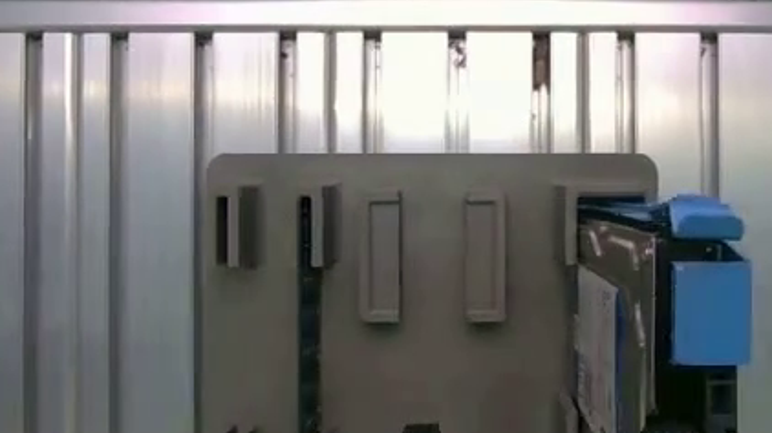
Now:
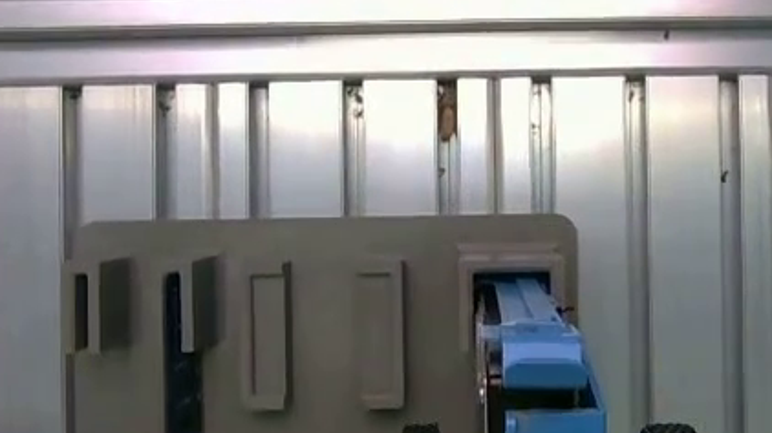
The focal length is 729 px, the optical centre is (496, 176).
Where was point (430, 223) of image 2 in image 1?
[529, 159]
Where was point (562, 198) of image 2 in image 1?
[643, 141]
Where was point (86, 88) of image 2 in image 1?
[217, 35]
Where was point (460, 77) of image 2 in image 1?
[553, 31]
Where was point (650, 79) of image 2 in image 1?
[722, 36]
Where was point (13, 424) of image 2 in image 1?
[146, 336]
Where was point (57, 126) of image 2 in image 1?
[189, 68]
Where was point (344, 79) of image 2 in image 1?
[449, 31]
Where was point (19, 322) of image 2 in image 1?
[152, 244]
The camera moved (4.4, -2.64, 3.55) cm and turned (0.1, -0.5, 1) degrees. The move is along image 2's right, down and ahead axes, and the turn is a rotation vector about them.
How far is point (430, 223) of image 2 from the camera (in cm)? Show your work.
Same point in image 1: (529, 159)
Lens distortion: small
Corrected for the turn = (529, 159) rotated by (-0.1, 0.5, -1) degrees = (535, 160)
Shift in x = 535 - 430 = 105 px
Pixels from centre = 535 - 496 = 39 px
Depth = (focal length * move right - pixels from centre * move ahead) / shift = (729 * 4.4 - 39 * 3.55) / 105 = (3207.6 - 138.45) / 105 = 3069.15 / 105 = 29.2 cm
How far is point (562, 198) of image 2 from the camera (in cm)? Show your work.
Same point in image 1: (643, 141)
Lens distortion: small
Corrected for the turn = (643, 141) rotated by (-0.1, 0.5, -1) degrees = (649, 140)
Shift in x = 649 - 562 = 87 px
Pixels from centre = 649 - 496 = 153 px
Depth = (focal length * move right - pixels from centre * move ahead) / shift = (729 * 4.4 - 153 * 3.55) / 87 = (3207.6 - 543.15) / 87 = 2664.45 / 87 = 30.6 cm
